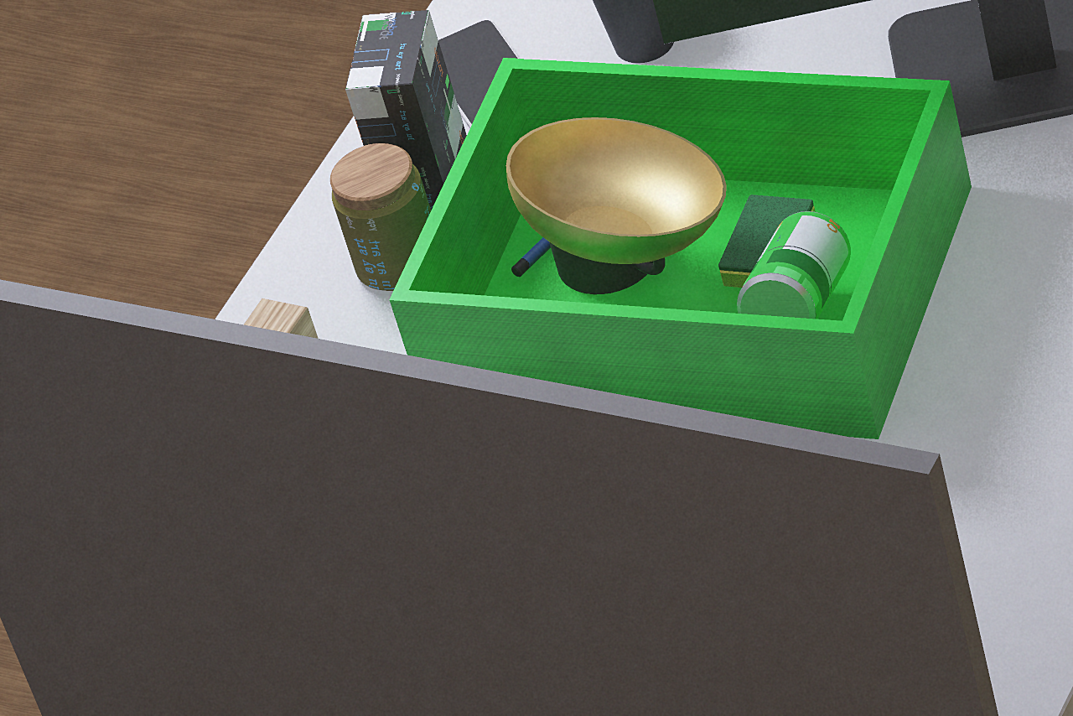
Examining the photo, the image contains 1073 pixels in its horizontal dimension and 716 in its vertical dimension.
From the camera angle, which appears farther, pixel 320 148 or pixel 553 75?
pixel 320 148

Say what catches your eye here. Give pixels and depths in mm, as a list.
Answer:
- jar (379, 210): 4121 mm
- can (797, 268): 3947 mm

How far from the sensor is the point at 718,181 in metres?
4.033

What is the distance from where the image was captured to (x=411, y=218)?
4137 millimetres

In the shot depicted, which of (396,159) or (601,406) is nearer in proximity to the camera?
(601,406)

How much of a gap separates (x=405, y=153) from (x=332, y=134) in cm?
143.7

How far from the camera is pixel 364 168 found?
4.140 meters

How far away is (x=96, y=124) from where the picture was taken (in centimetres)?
567.7

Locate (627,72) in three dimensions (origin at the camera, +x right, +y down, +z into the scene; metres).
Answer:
(0.077, -0.242, 4.141)

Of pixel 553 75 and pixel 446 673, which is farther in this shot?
pixel 553 75

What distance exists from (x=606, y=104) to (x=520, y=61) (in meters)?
0.083

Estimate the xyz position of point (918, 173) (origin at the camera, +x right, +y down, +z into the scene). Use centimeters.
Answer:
(31.2, -15.1, 398.1)

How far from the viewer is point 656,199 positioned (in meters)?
4.076

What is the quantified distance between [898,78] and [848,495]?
2.453 feet

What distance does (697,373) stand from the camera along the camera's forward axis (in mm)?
3943

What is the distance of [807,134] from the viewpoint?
4.123 m

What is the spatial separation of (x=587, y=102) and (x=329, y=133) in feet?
4.669

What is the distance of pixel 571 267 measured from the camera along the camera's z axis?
13.491 feet
